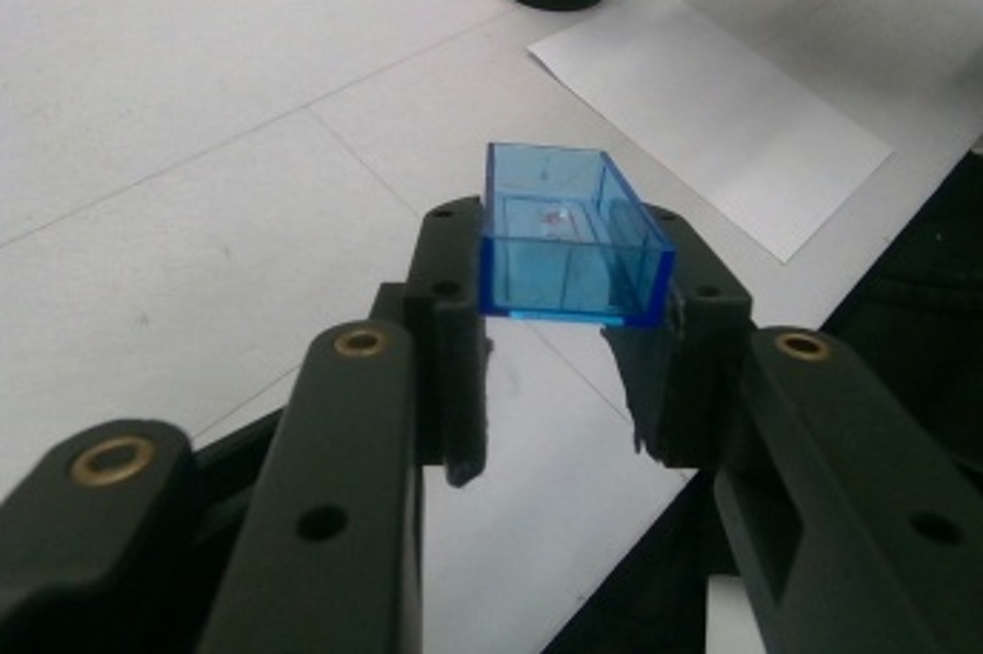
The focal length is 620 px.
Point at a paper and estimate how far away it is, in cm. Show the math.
Pixel: (747, 135)
Edges: (601, 13), (837, 206)
Apparent size = sqrt((837 - 601)^2 + (206 - 13)^2) = 305 px
Physical size: about 14.7 cm
Distance = focal length * physical size / apparent size = 620 * 14.7 / 305 = 29.9 cm
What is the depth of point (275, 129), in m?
0.238
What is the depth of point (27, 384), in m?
0.175
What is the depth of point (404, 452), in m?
0.062
